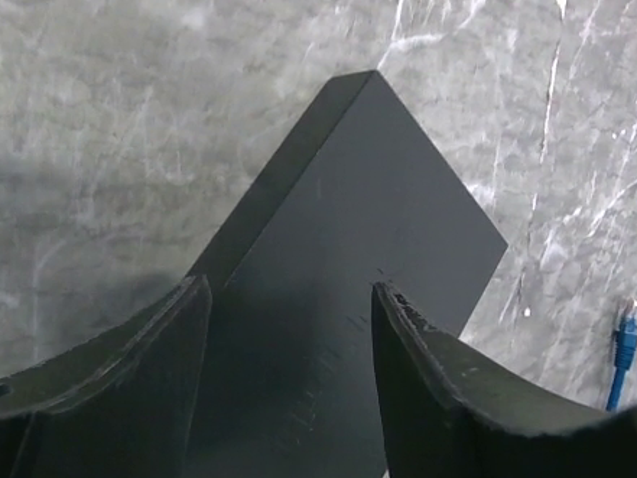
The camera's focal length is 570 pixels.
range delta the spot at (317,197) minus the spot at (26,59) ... 3 centimetres
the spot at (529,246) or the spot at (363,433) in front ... the spot at (363,433)
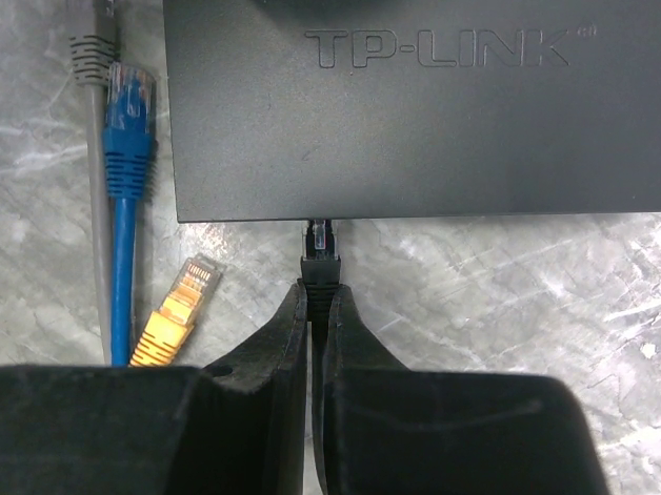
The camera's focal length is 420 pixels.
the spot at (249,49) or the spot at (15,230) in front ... the spot at (249,49)
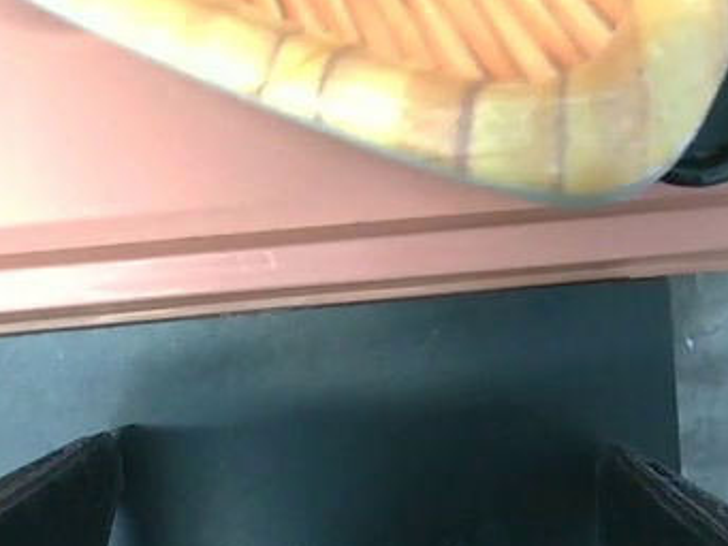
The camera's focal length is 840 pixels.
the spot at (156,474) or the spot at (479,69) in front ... the spot at (479,69)
